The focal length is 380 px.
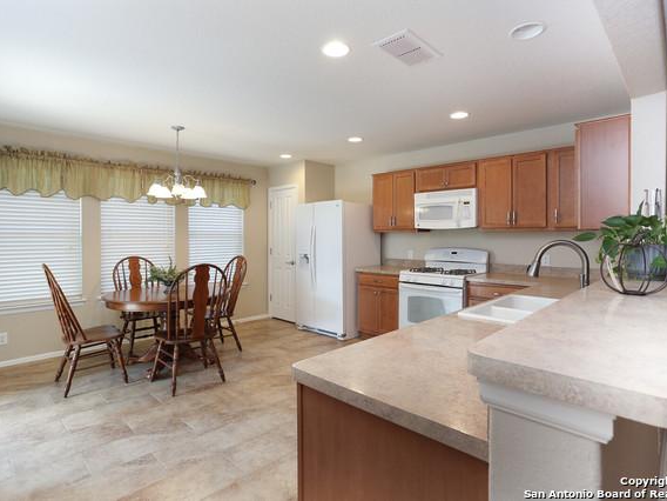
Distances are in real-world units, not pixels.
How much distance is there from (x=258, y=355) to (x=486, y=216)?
2.83 meters

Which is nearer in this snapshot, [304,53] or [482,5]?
[482,5]

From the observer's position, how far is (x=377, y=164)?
5313 millimetres

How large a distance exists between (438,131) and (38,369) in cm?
461

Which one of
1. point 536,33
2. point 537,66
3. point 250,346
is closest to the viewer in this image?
point 536,33

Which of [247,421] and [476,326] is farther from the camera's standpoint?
[247,421]

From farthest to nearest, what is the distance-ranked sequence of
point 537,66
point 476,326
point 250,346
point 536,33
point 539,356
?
point 250,346
point 537,66
point 536,33
point 476,326
point 539,356

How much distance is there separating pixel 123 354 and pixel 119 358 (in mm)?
952

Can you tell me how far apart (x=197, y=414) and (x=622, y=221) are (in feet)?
9.16

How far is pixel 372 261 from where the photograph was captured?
204 inches

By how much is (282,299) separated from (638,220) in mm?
4733

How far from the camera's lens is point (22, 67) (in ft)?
8.32

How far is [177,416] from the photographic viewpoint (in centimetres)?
274

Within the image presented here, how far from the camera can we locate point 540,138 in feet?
12.9

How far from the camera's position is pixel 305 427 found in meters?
1.18

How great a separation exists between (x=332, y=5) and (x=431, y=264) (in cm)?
338

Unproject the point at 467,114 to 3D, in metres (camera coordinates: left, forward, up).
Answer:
(-1.22, 3.47, 1.23)

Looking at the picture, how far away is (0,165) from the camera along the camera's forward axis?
12.0 feet

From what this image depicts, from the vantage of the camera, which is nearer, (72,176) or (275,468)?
(275,468)

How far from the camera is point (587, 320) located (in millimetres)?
947

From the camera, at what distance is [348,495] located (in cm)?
104

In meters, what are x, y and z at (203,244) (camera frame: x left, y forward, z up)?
(1.77, 5.23, 0.09)

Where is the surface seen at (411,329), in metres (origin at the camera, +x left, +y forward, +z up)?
(-0.33, 1.64, -0.34)
